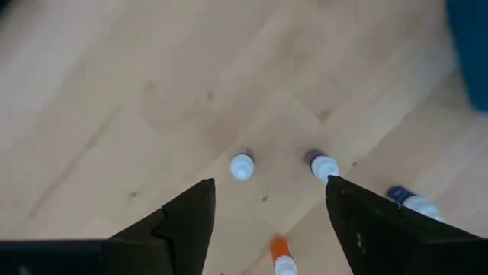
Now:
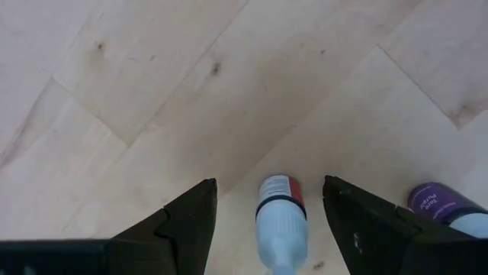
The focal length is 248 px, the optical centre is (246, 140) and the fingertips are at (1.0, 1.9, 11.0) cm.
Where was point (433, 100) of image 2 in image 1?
[310, 110]
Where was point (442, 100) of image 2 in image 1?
[313, 109]
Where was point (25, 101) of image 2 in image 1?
[103, 118]
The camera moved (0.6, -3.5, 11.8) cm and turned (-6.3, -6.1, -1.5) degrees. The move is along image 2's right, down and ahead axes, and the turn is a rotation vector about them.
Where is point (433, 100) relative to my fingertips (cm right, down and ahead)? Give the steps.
In image 1: (310, 110)
Lens distortion: small
Corrected for the turn = (310, 110) rotated by (6.3, 6.1, 1.5) degrees = (342, 82)
Parallax in x = 342 - 433 = -91 px
Pixels from centre = 342 - 246 = 96 px
Depth = (focal length · move right - pixels from centre · move ahead) / parallax = (248 · 0.6 - 96 · 11.8) / (-91) = (148.8 - 1132.8) / (-91) = -984 / (-91) = 10.8 cm
Right of the camera ≈ 8.3 cm
Down from the camera ≈ -1.8 cm
Offset = (right, down, depth) - fingertips = (8.3, -1.8, 10.8) - (1.0, 1.9, 11.0) = (7.3, -3.7, -0.2) cm
Is that point where the fingertips would close? no
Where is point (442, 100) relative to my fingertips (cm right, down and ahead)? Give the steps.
In image 1: (313, 109)
Lens distortion: small
Corrected for the turn = (313, 109) rotated by (6.3, 6.1, 1.5) degrees = (345, 81)
Parallax in x = 345 - 442 = -97 px
Pixels from centre = 345 - 246 = 99 px
Depth = (focal length · move right - pixels from centre · move ahead) / parallax = (248 · 0.6 - 99 · 11.8) / (-97) = (148.8 - 1168.2) / (-97) = -1019.4 / (-97) = 10.5 cm
Right of the camera ≈ 8.5 cm
Down from the camera ≈ -1.7 cm
Offset = (right, down, depth) - fingertips = (8.5, -1.7, 10.5) - (1.0, 1.9, 11.0) = (7.5, -3.6, -0.5) cm
Is that point where the fingertips would close? no
